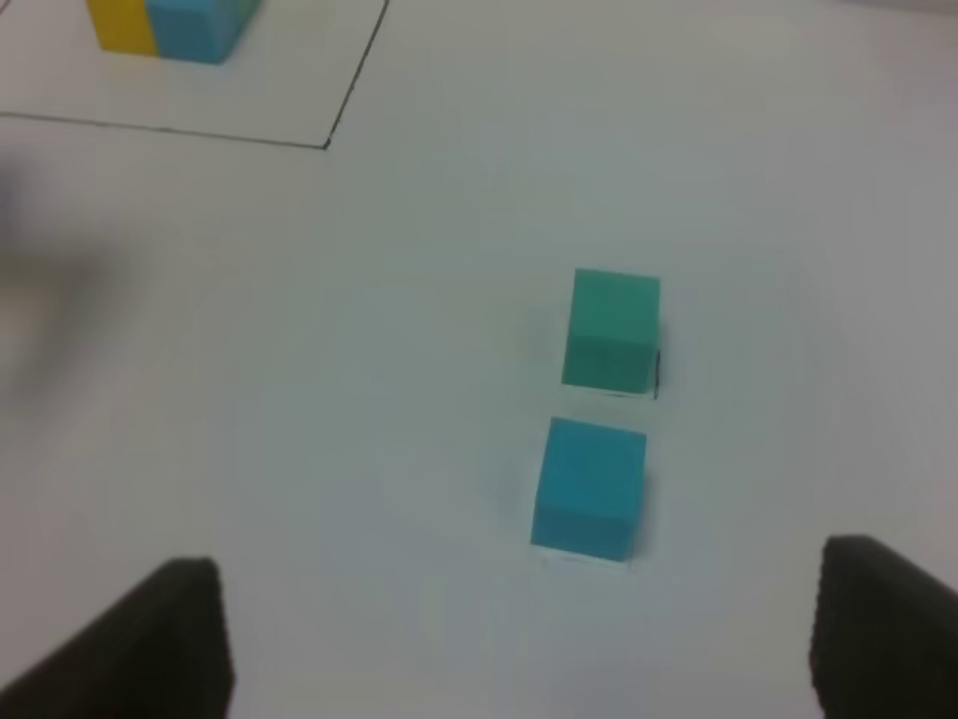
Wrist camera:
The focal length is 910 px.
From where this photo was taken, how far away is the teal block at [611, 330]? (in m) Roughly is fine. ~0.41 m
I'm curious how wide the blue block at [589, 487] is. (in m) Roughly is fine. ~0.04 m
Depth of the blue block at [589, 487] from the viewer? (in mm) ~359 mm
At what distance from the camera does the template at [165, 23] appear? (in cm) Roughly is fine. ~57 cm
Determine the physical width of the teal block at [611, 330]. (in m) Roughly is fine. ~0.04 m
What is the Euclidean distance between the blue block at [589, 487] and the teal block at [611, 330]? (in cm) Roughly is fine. ~8 cm
